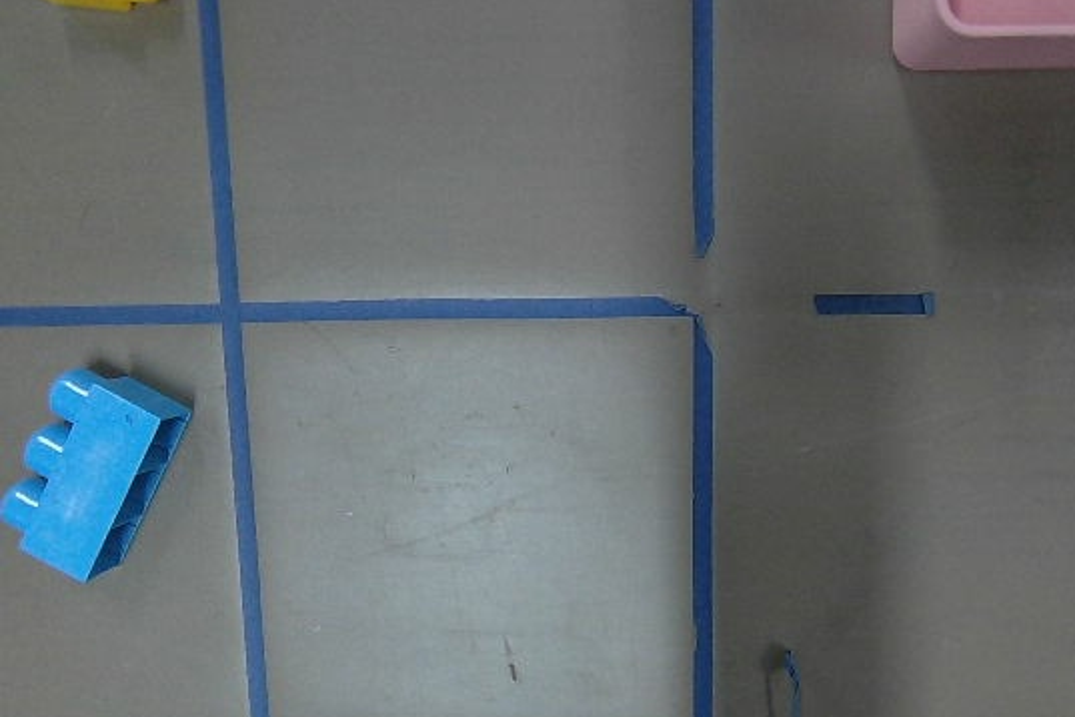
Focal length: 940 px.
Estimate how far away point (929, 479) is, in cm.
49.5
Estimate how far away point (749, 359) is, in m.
0.483
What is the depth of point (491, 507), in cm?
50.1
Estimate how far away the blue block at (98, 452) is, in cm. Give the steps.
Real span ≈ 10.4 cm
Opposite edges: (48, 563), (133, 377)
Span in the image = √((133 − 48)² + (563 − 377)²) = 205 px
Distance from the camera = focal length × real span / span in the image = 940 × 10.4 / 205 = 47.7 cm
